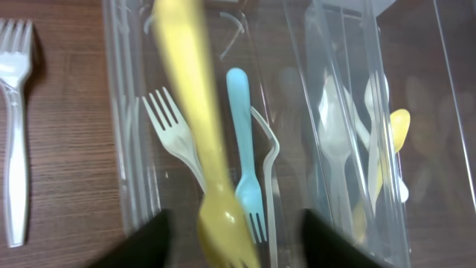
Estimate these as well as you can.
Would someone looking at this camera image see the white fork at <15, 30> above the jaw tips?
yes
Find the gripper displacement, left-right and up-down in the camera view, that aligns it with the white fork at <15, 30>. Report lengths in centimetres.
left 18.2 centimetres, then up 6.3 centimetres
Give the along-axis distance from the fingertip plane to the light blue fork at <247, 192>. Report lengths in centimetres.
around 9.7 centimetres
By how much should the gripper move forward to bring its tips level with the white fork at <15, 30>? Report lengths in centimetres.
around 14.3 centimetres
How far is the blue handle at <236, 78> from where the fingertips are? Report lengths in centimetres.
around 15.9 centimetres
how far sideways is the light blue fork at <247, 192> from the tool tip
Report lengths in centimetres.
right 0.8 centimetres
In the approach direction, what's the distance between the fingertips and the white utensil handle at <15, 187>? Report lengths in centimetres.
around 6.9 centimetres
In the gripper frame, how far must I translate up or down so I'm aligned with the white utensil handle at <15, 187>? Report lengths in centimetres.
down 4.0 centimetres
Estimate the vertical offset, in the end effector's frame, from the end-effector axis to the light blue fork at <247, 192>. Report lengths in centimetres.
down 6.7 centimetres
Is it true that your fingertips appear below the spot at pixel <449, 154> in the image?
yes
